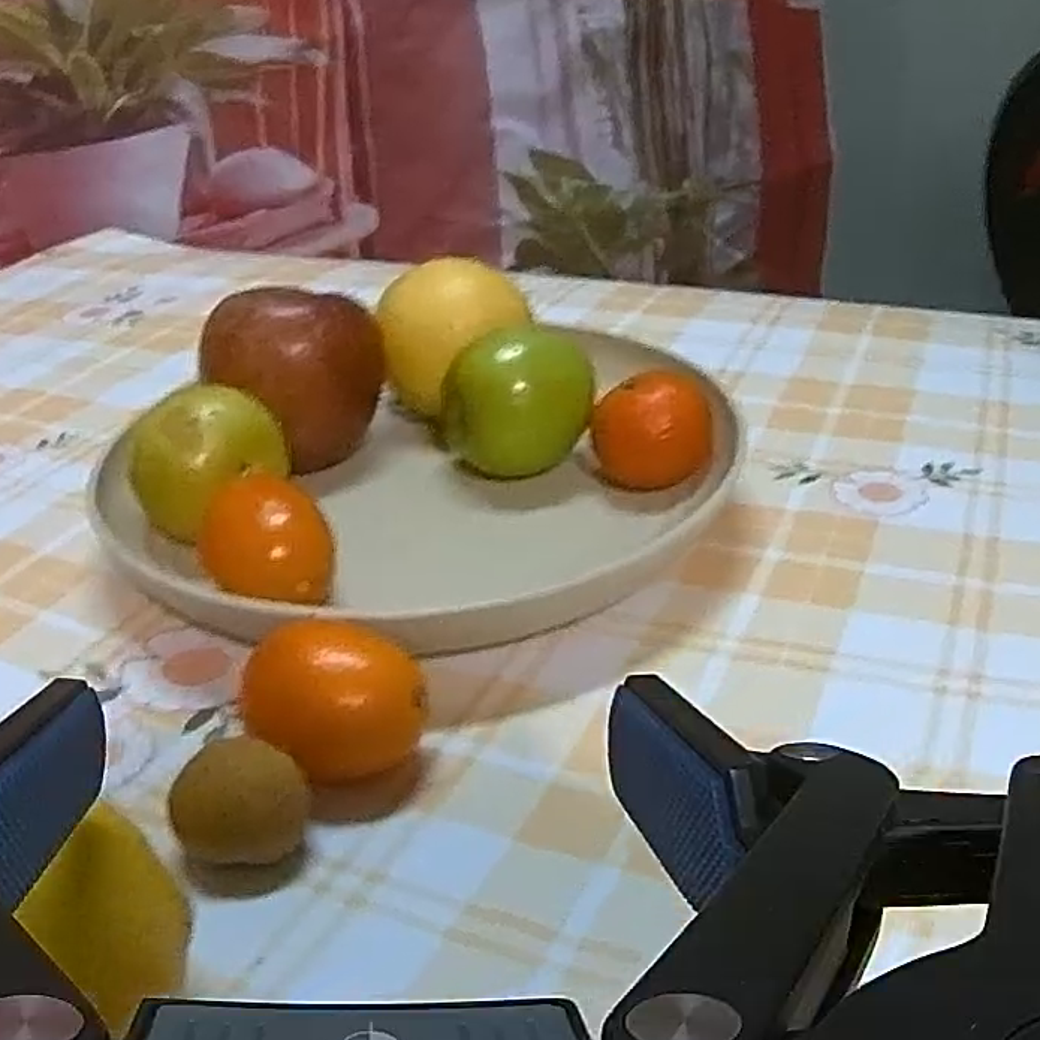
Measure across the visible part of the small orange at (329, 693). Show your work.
Actual span ≈ 4.0 cm
Edge pixels: (262, 641), (409, 756)
Span in pixels = √((409 - 262)² + (756 - 641)²) = 187 px
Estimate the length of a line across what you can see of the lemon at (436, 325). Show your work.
Actual span ≈ 5.2 cm
Edge pixels: (388, 374), (495, 268)
Span in pixels = √((495 - 388)² + (374 - 268)²) = 151 px
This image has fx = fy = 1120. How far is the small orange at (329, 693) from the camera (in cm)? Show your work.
Depth = focal length × actual span / span in pixels = 1120 × 4.0 / 187 = 24.0 cm
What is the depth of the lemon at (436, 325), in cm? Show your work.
Depth = focal length × actual span / span in pixels = 1120 × 5.2 / 151 = 38.6 cm
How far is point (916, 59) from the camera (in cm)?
139.2
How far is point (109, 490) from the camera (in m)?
0.335
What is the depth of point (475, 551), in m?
0.315
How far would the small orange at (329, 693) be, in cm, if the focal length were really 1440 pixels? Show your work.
Depth = focal length × actual span / span in pixels = 1440 × 4.0 / 187 = 30.8 cm
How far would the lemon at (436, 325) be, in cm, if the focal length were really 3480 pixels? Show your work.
Depth = focal length × actual span / span in pixels = 3480 × 5.2 / 151 = 119.8 cm
